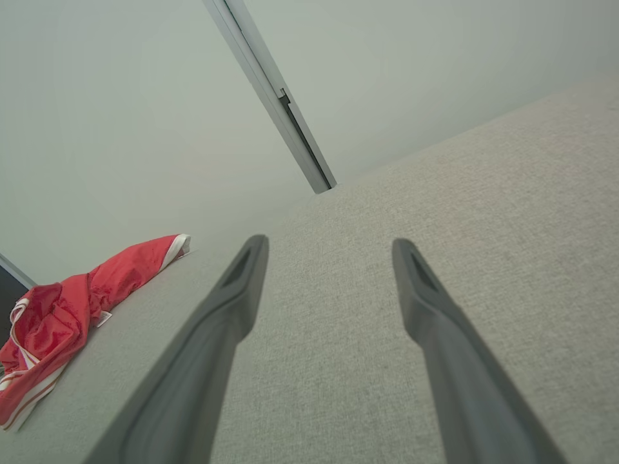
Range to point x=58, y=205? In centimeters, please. Approximately 91.7cm
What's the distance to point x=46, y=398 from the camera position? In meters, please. Approximately 0.411m
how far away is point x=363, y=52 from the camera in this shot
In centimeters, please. Approximately 63.0cm
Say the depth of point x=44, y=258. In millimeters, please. Approximately 1039mm
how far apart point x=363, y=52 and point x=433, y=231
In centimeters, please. Approximately 50.8cm
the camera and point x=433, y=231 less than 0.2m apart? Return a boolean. False
